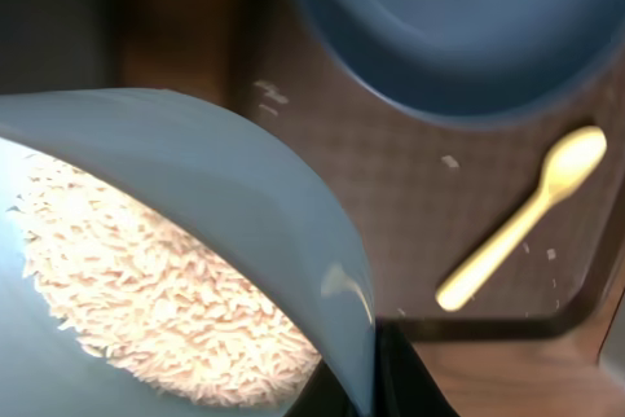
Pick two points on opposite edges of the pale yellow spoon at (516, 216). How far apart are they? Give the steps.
True size ≈ 16.0 cm
Endpoints: (436, 299), (600, 130)
Size in pixels = √((600 − 436)² + (299 − 130)²) = 235 px
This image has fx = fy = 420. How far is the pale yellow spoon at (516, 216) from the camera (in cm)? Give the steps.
Distance from the camera = focal length × true size / size in pixels = 420 × 16.0 / 235 = 28.6 cm
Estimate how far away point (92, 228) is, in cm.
11.2
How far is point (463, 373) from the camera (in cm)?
34.0
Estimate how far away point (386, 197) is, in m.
0.267
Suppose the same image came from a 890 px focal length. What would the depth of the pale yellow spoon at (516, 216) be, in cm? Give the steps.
Distance from the camera = focal length × true size / size in pixels = 890 × 16.0 / 235 = 60.6 cm
